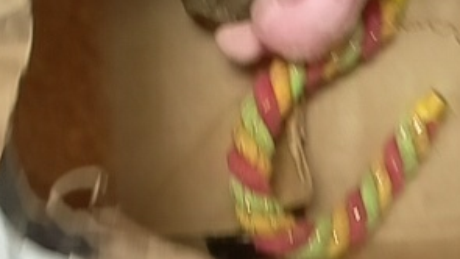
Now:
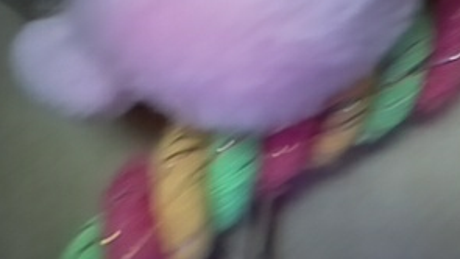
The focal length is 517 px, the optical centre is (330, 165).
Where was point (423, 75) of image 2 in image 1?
[362, 46]
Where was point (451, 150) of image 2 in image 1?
[376, 76]
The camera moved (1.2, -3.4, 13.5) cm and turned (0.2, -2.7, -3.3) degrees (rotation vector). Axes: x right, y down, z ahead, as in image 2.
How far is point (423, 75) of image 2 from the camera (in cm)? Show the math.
In image 1: (362, 46)
Lens distortion: small
Without the rotation = (362, 46) rotated by (-0.2, 2.7, 3.3) degrees = (393, 50)
Shift in x = 393 - 423 = -30 px
Pixels from centre = 393 - 330 = 63 px
Depth = (focal length * move right - pixels from centre * move ahead) / shift = (517 * 1.2 - 63 * 13.5) / (-30) = (620.4 - 850.5) / (-30) = -230.1 / (-30) = 7.7 cm
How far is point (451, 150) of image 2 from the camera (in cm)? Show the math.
In image 1: (376, 76)
Lens distortion: small
Without the rotation = (376, 76) rotated by (-0.2, 2.7, 3.3) degrees = (406, 81)
Shift in y = 81 - 150 = -69 px
Pixels from centre = 81 - 165 = -84 px
Depth = (focal length * move down - pixels from centre * move ahead) / shift = (517 * (-3.4) - (-84) * 13.5) / (-69) = (-1757.8 - (-1134)) / (-69) = -623.8 / (-69) = 9.0 cm
